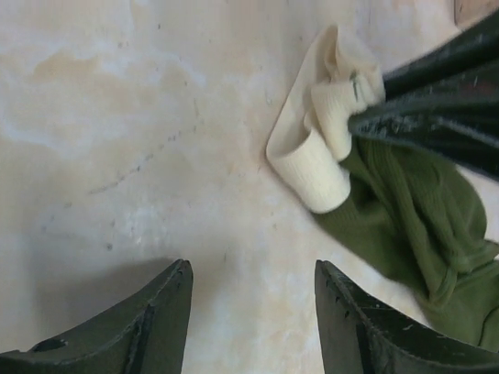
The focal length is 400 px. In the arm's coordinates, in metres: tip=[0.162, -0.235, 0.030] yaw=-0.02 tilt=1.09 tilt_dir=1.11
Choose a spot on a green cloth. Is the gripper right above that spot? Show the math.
Green cloth: pixel (408, 220)
Going straight down, the gripper lands at: (220, 268)
Offset right in the picture ≈ 0.089 m
Offset up in the picture ≈ 0.022 m
Picture right, in the arm's axes = (cos(yaw), sin(yaw)) = (cos(-0.02), sin(-0.02)) = (1.000, -0.020)
Picture up, in the arm's axes = (-sin(yaw), cos(yaw)) = (0.020, 1.000)
Move = offset right · picture right + offset up · picture up = 0.089 · (1.000, -0.020) + 0.022 · (0.020, 1.000) = (0.089, 0.020) m
New position = tip + move = (0.162, -0.235) + (0.089, 0.020) = (0.251, -0.215) m
Distance to move = √(0.089² + 0.020²) = 0.091 m
Lined up (within 0.02 m)? 0.091 ≥ 0.02, so no
